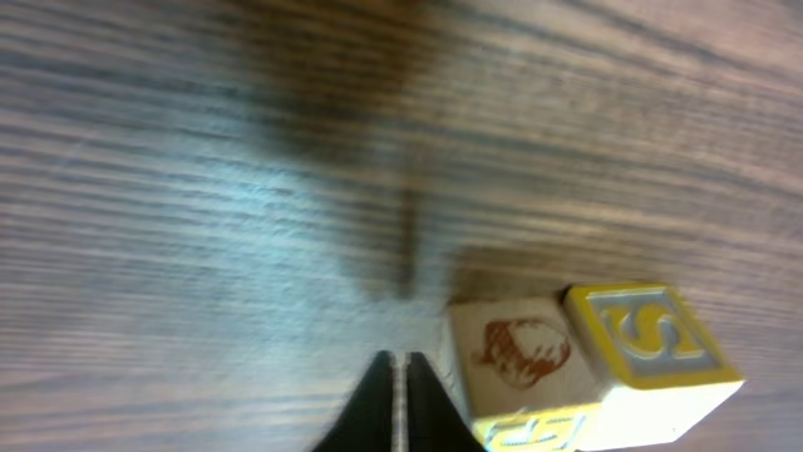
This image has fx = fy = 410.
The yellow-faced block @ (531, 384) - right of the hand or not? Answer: yes
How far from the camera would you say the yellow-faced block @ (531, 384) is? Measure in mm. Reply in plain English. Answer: Somewhere near 90 millimeters.
